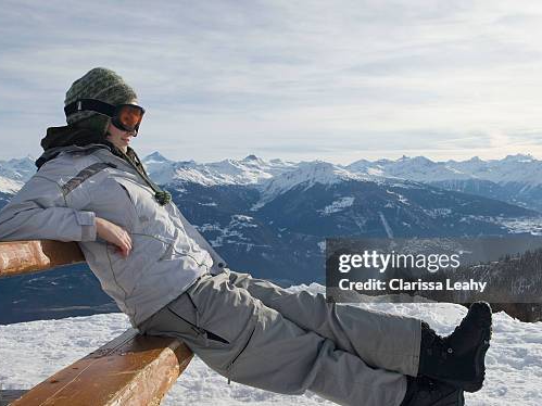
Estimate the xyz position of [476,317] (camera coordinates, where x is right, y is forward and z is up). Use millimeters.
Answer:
(1041, 3318, -581)

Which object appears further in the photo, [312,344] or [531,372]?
[531,372]

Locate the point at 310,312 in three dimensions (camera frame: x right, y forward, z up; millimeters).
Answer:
(209, 3488, -583)

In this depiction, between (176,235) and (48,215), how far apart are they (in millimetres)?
732

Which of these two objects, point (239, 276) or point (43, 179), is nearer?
point (43, 179)

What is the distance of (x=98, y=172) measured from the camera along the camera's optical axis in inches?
131

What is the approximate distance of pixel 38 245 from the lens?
274cm

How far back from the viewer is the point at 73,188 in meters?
3.17

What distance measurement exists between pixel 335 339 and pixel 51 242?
1.53m

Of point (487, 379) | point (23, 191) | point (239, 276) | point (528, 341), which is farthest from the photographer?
point (528, 341)

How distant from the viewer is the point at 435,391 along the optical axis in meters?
3.23

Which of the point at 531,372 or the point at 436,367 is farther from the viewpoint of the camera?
the point at 531,372

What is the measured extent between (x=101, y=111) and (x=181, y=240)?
0.84 m

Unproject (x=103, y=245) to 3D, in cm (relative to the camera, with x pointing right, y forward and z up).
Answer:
(-82, 320, -21)

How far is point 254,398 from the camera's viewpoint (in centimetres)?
522

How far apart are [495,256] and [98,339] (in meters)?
41.2

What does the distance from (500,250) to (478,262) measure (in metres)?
16.4

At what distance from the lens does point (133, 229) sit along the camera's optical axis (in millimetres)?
3288

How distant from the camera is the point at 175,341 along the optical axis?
325 centimetres

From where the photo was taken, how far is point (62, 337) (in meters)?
7.53

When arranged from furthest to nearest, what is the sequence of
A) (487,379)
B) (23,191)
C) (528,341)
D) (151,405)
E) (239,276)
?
(528,341) → (487,379) → (239,276) → (23,191) → (151,405)

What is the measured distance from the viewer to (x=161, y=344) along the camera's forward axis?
314 centimetres

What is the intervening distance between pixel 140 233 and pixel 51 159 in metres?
0.62
